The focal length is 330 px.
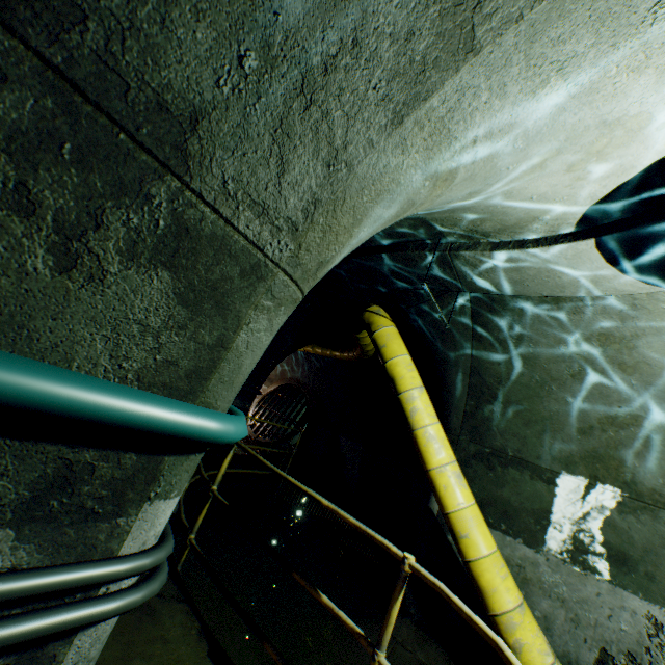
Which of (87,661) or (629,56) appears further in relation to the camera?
(629,56)

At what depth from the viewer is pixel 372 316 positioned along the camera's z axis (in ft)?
16.5

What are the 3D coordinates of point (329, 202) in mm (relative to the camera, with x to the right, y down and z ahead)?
(-10, -485, 1236)

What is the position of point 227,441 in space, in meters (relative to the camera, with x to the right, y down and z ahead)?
(-0.38, 0.39, 1.18)

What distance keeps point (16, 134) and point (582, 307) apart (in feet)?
13.9

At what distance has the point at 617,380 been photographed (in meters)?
3.62

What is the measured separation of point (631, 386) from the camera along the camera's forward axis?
3535 mm

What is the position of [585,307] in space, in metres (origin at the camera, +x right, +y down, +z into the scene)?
(2.59, -0.26, 3.40)

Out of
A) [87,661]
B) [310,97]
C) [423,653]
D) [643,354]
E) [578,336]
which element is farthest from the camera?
[423,653]

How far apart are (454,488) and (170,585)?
2992mm

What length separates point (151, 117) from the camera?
81 cm

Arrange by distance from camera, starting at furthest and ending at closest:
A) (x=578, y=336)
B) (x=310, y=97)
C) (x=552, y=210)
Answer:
(x=578, y=336) → (x=552, y=210) → (x=310, y=97)

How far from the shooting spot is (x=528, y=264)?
10.0 ft

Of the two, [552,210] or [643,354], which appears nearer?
[552,210]

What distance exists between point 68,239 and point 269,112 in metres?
0.63

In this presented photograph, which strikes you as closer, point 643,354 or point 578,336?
point 643,354

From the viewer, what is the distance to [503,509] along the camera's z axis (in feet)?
14.5

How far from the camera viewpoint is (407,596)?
15.2ft

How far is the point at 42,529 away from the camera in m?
0.89

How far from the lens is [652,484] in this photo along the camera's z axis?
3.52 meters

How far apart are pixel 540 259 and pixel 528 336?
146 cm

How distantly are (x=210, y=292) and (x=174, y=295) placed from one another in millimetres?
115

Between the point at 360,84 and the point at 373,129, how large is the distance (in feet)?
0.48
